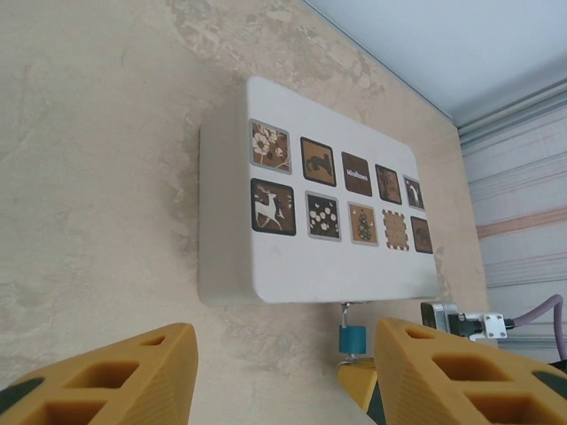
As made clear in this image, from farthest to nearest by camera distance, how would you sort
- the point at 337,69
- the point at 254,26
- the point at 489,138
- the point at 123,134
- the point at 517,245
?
the point at 489,138 > the point at 517,245 > the point at 337,69 > the point at 254,26 > the point at 123,134

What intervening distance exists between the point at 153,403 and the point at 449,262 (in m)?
0.602

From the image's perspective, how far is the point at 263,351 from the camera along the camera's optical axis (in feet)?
1.016

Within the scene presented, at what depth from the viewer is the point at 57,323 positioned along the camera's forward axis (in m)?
0.220

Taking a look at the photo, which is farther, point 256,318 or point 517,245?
point 517,245

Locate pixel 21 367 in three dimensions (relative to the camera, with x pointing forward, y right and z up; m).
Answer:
(0.204, -0.154, -0.093)

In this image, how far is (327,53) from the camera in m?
0.518

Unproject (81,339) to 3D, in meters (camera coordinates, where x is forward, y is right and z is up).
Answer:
(0.226, -0.131, -0.085)

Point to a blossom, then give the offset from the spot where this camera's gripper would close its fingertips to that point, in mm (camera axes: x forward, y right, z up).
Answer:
(265, 147), offset (167, -12, 82)

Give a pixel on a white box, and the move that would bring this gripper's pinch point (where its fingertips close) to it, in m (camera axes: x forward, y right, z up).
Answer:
(229, 177), offset (0.173, -0.040, 0.059)

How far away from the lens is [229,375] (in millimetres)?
283

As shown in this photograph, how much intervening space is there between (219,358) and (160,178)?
157 millimetres

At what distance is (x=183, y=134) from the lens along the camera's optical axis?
320 mm

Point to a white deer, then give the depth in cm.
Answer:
[273, 206], 25.0 cm

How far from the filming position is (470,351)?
0.072 m

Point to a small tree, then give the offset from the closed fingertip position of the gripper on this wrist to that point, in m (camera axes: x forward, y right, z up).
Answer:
(362, 222), offset (0.218, 0.074, 0.023)

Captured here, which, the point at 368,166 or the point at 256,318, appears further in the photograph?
the point at 368,166

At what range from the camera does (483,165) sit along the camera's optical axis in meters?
0.783

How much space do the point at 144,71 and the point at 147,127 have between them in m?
0.057

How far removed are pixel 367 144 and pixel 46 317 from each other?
30.6 cm

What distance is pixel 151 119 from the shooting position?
11.92 inches
